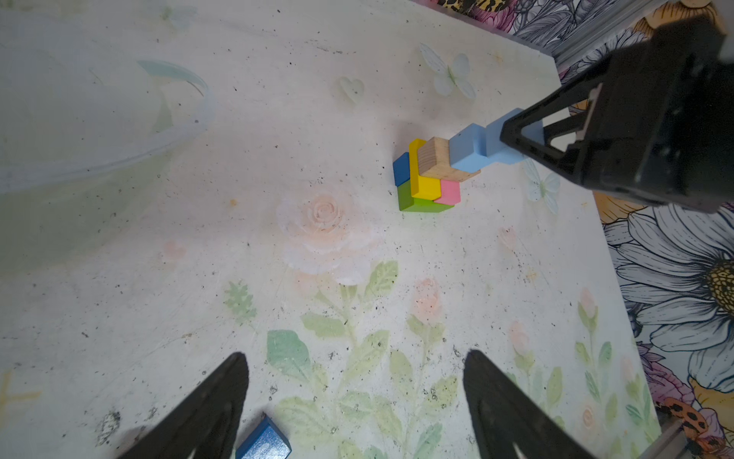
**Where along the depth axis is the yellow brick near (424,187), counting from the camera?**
That's 0.278 m.

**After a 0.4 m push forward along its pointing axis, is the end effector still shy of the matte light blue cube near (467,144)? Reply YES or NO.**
NO.

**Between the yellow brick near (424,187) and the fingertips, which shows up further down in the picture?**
The fingertips are further down in the picture.

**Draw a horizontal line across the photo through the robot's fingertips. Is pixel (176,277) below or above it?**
In the photo, pixel (176,277) is above the robot's fingertips.

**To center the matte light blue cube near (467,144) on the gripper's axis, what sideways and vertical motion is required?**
It needs 0.104 m right and 0.041 m up.

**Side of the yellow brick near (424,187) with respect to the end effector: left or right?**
Right, that's it.

